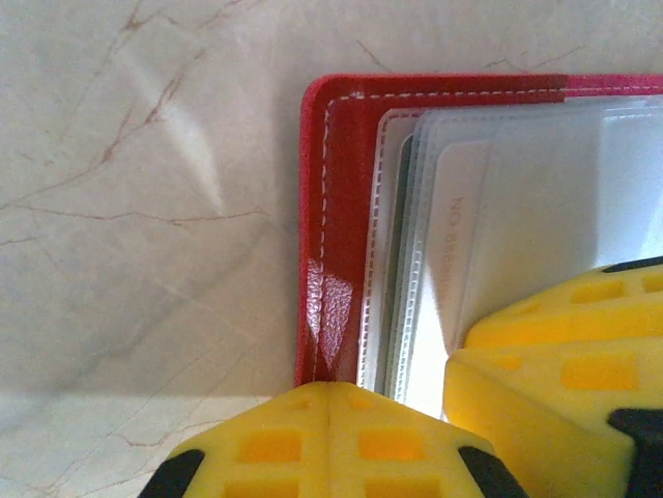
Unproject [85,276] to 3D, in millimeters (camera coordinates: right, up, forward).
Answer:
(-39, -4, 65)

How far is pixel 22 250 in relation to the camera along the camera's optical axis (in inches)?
2.38

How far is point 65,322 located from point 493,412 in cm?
7.3

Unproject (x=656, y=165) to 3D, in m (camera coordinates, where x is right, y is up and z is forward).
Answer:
(0.085, 0.022, 0.103)

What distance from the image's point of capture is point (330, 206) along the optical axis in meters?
0.072

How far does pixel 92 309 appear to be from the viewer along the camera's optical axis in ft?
0.223

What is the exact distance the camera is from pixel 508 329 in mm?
87

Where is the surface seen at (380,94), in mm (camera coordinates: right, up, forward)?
(9, 26, 69)

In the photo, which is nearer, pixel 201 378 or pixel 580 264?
pixel 201 378

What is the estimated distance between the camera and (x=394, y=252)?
81 millimetres

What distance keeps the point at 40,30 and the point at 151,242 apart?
32mm

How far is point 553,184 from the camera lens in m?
0.088

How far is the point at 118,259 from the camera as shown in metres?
0.066

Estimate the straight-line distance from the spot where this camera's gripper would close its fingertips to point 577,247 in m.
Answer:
0.071

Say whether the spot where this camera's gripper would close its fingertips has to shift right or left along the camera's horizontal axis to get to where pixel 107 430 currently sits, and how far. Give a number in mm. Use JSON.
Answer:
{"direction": "left", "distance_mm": 43}

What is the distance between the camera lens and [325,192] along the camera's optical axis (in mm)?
71

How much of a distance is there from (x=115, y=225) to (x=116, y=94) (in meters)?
0.020

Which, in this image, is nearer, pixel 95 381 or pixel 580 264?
pixel 95 381

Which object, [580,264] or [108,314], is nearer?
[108,314]

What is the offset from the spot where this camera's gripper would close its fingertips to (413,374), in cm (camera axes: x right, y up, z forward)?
(1.9, 0.7, 0.0)

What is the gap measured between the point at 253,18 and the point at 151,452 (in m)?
0.085

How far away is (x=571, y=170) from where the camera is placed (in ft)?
0.291

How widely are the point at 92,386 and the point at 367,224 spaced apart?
0.058 metres

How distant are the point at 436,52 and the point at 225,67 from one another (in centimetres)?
3.9
